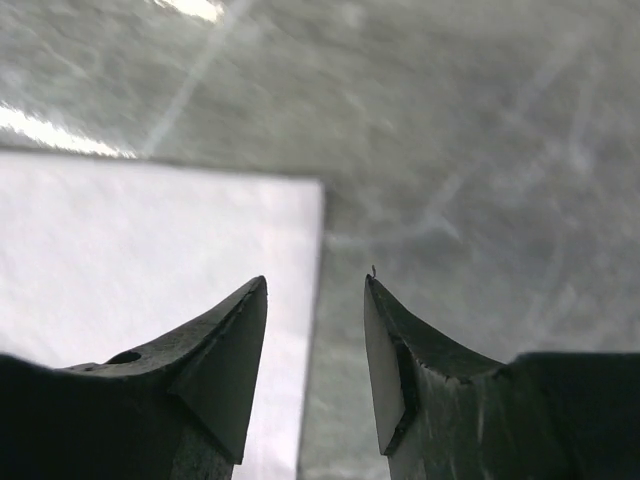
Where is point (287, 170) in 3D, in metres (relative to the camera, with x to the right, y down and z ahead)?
(-0.018, -0.030, 0.175)

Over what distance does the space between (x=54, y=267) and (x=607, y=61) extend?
266 mm

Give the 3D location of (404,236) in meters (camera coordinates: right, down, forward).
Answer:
(0.037, -0.001, 0.192)

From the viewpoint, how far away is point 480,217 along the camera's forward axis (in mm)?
189

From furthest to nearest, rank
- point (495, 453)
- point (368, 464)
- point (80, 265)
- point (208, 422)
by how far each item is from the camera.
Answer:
point (368, 464), point (80, 265), point (208, 422), point (495, 453)

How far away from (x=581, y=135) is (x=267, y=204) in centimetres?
14.4

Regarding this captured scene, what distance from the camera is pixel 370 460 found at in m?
0.266

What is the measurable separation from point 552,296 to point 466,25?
5.71 inches

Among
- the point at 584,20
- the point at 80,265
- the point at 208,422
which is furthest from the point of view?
the point at 80,265

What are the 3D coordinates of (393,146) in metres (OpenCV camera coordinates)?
(0.029, -0.040, 0.172)

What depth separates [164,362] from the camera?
0.236 ft

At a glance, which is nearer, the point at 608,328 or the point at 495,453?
the point at 495,453

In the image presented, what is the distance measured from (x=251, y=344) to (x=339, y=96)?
10.4cm

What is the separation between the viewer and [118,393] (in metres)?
0.047

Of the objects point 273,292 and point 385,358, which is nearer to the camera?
point 385,358

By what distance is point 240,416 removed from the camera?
0.355 ft

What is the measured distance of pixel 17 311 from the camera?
0.665ft

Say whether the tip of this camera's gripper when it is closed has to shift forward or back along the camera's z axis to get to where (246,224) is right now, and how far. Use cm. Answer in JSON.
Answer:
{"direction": "forward", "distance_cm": 3.7}

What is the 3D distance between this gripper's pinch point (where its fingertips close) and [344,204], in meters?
0.050

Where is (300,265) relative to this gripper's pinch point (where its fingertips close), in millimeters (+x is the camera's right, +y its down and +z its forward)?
(-8, -5, 47)

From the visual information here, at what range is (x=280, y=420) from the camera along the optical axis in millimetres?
245

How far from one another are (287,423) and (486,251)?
16.0 cm

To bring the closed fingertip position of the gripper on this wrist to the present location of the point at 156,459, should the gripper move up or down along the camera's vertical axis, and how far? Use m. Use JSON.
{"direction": "down", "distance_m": 0.017}

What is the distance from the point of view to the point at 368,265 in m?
0.198

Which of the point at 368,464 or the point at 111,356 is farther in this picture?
the point at 368,464

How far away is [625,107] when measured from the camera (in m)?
0.168

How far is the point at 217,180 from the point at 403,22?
101 millimetres
